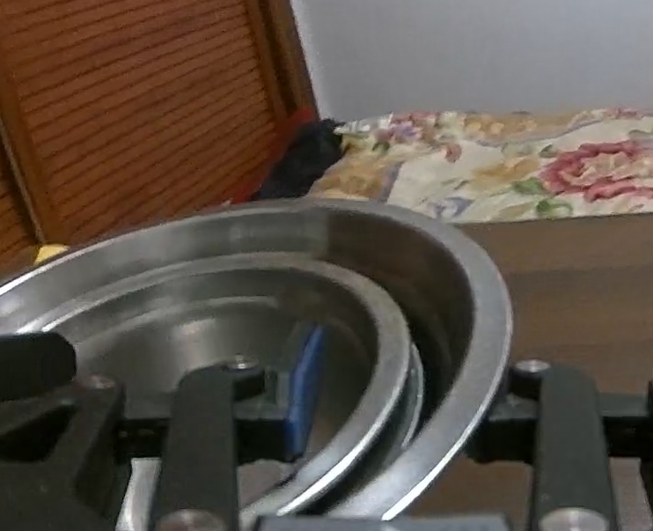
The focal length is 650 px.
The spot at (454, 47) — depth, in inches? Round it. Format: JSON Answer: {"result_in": 85}
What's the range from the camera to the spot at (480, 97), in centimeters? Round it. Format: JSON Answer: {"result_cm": 222}
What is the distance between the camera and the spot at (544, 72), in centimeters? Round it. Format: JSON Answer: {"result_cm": 206}
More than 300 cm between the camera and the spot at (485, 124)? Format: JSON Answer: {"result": false}
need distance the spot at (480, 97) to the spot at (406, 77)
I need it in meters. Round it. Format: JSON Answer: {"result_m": 0.29}
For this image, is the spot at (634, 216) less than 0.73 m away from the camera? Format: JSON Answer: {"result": true}
